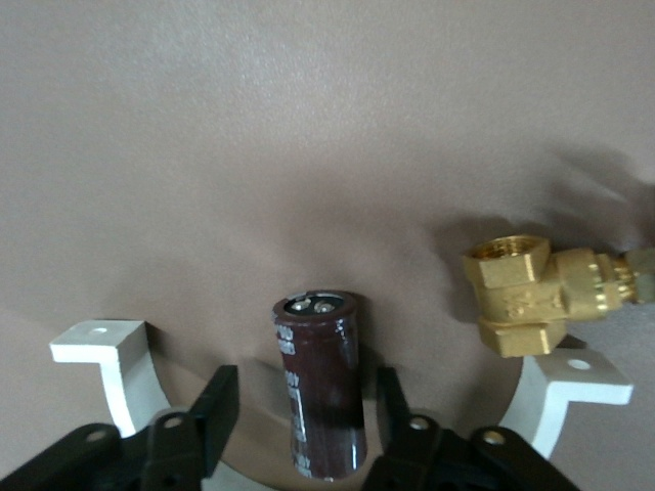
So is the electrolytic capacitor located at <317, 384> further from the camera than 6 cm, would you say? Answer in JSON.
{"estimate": true}

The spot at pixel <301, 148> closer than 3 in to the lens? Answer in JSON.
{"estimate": false}

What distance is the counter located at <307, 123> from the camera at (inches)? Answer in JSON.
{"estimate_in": 5.4}

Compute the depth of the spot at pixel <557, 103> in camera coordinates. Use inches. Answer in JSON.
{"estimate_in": 5.0}

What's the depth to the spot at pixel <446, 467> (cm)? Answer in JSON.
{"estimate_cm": 10.4}

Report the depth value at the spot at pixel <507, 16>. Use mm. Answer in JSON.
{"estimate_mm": 123}

